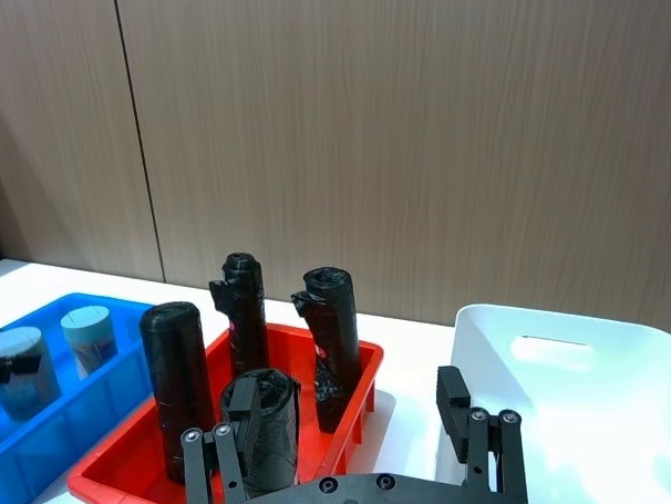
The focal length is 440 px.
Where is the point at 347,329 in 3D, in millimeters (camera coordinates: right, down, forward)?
(11, 71, 401)

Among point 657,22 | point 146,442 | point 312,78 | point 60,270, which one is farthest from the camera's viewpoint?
point 60,270

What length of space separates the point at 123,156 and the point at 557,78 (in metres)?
0.624

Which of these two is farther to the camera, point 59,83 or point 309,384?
point 59,83

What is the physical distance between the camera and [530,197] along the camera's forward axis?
1.741 feet

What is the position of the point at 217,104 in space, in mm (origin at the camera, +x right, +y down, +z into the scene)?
(-166, -208, 613)

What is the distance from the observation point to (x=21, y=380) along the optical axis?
0.404 m

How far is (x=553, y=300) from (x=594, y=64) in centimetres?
28.6

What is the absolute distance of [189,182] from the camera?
674 mm

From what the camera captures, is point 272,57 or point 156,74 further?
point 156,74

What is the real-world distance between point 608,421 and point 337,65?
497 mm

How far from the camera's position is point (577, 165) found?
50.2 centimetres

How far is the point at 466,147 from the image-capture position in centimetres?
53.3

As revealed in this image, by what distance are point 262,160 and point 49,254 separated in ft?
1.643

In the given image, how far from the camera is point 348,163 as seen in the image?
586 millimetres

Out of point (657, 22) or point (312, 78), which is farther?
point (312, 78)

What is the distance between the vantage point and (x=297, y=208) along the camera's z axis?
634 mm

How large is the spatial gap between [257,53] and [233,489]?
563 millimetres

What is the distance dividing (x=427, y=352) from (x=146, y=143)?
1.706 feet

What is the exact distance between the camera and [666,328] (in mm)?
534

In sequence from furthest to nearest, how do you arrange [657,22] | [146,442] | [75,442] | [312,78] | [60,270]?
1. [60,270]
2. [312,78]
3. [657,22]
4. [75,442]
5. [146,442]

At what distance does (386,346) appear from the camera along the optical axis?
58.5cm

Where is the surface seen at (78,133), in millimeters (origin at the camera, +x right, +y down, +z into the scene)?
(-417, -192, 702)
